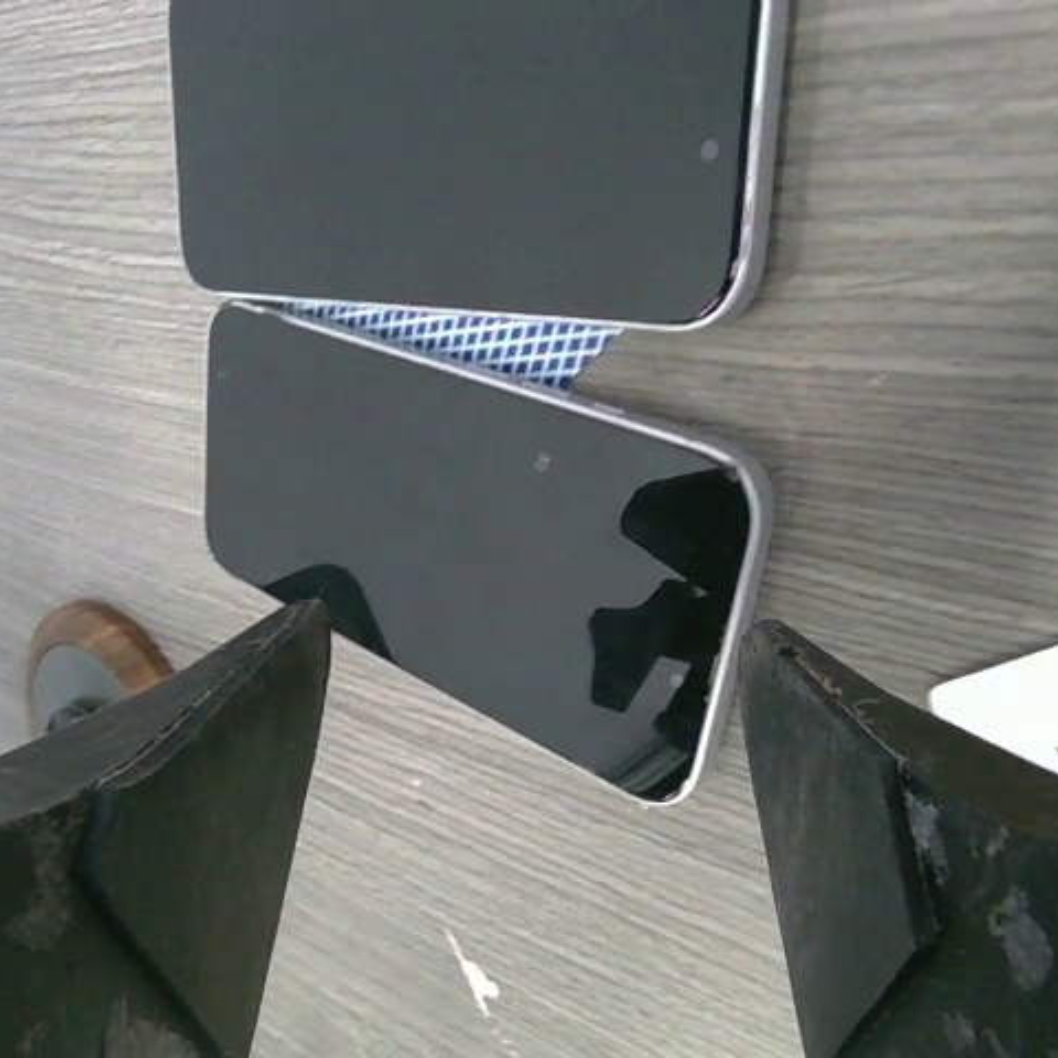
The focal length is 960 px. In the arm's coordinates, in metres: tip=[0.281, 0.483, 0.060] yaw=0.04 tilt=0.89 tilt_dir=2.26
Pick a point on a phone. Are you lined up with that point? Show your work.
Phone: pixel (479, 554)
Spot straight below the gripper: (635, 594)
Error right in the picture ≈ -0.037 m
Error up in the picture ≈ 0.002 m
Picture right, in the arm's axes = (cos(yaw), sin(yaw)) = (cos(0.04), sin(0.04)) = (0.999, 0.040)
Picture up, in the arm's axes = (-sin(yaw), cos(yaw)) = (-0.040, 0.999)
Move = error right * picture right + error up * picture up = -0.037 * (0.999, 0.040) + 0.002 * (-0.040, 0.999) = (-0.037, 0.001) m
Goal = tip + move = (0.281, 0.483) + (-0.037, 0.001) = (0.244, 0.484) m
Length of the move = sqrt((-0.037)^2 + 0.001^2) = 0.037 m
Lined up (within 0.02 m)? 0.037 >= 0.02, so no
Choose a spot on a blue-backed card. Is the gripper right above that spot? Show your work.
Blue-backed card: pixel (457, 336)
Spot straight below the gripper: (635, 594)
Error right in the picture ≈ -0.045 m
Error up in the picture ≈ 0.046 m
Picture right, in the arm's axes = (cos(yaw), sin(yaw)) = (cos(0.04), sin(0.04)) = (0.999, 0.040)
Picture up, in the arm's axes = (-sin(yaw), cos(yaw)) = (-0.040, 0.999)
Move = error right * picture right + error up * picture up = -0.045 * (0.999, 0.040) + 0.046 * (-0.040, 0.999) = (-0.047, 0.044) m
Goal = tip + move = (0.281, 0.483) + (-0.047, 0.044) = (0.234, 0.527) m
Length of the move = sqrt((-0.047)^2 + 0.044^2) = 0.064 m
Lined up (within 0.02 m)? 0.064 >= 0.02, so no
